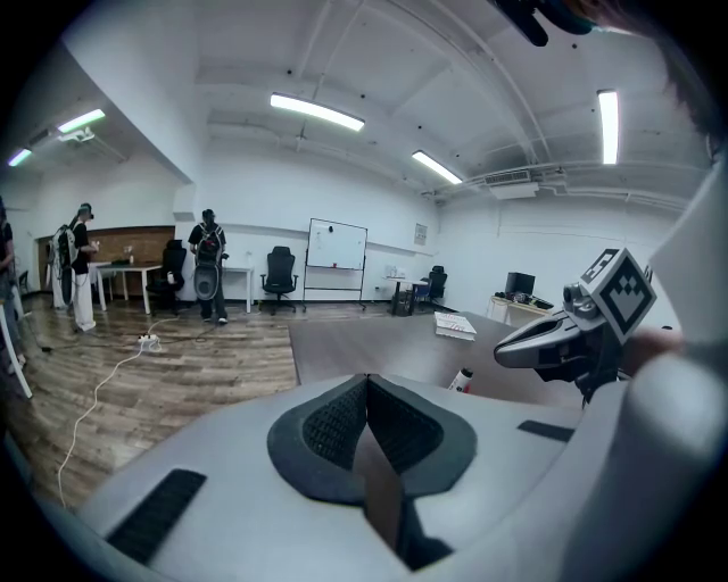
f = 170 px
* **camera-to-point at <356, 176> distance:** 3.37 m
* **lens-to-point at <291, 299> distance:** 3.32 m
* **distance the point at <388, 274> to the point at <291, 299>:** 2.11 m
